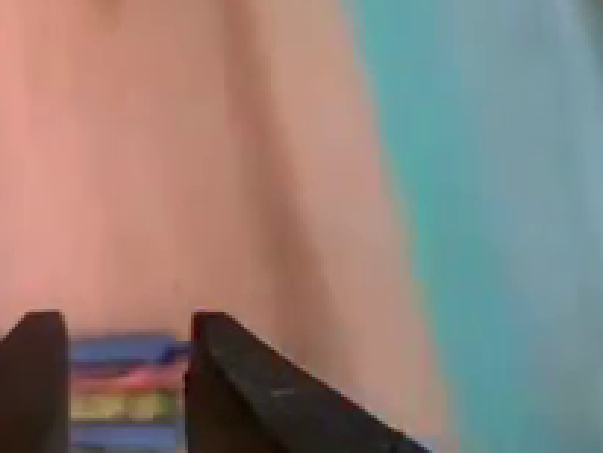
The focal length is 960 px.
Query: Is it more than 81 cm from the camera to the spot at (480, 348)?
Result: No.
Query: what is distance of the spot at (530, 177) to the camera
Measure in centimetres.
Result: 34.7
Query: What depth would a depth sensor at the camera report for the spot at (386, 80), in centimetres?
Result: 33.9
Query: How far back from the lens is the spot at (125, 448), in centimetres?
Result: 29.6
